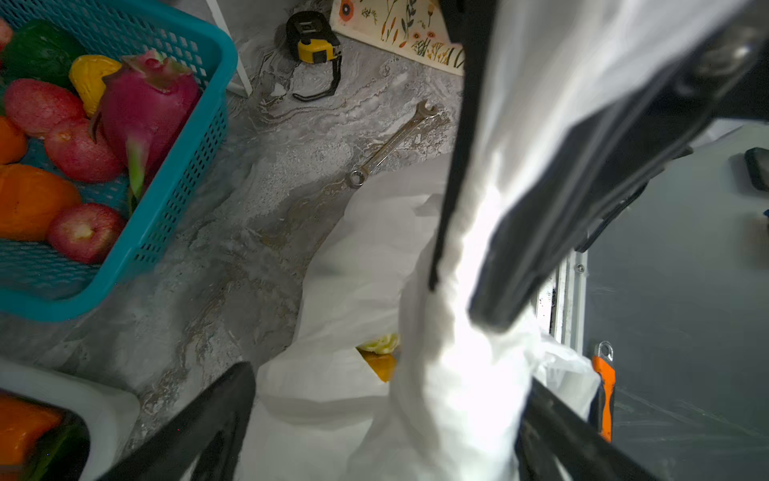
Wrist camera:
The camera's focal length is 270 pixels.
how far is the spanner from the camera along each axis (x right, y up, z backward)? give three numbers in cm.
0.0, 8.2, -37.1
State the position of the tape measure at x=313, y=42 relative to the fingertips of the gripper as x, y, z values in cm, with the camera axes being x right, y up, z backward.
-8.5, 28.0, -26.8
